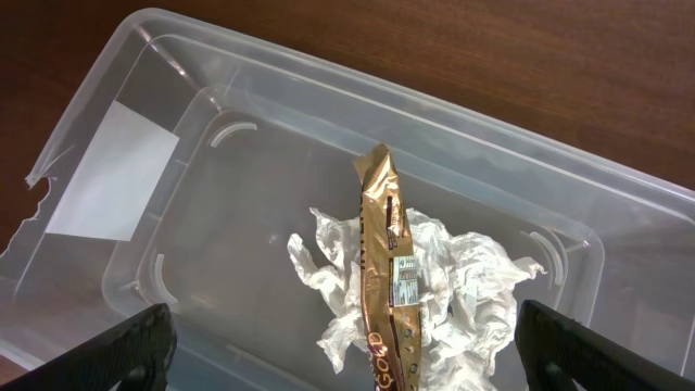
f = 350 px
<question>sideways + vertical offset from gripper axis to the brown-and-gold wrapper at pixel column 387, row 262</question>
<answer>2.4 centimeters right and 5.6 centimeters down</answer>
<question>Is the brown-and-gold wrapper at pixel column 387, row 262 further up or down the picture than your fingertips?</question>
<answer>up</answer>
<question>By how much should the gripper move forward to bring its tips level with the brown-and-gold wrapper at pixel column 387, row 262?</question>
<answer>10.1 centimeters</answer>
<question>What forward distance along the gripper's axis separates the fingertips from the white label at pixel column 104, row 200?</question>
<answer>12.2 centimeters</answer>
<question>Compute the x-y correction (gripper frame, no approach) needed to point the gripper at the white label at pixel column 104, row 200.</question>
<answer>15.0 centimeters left and 2.5 centimeters down</answer>
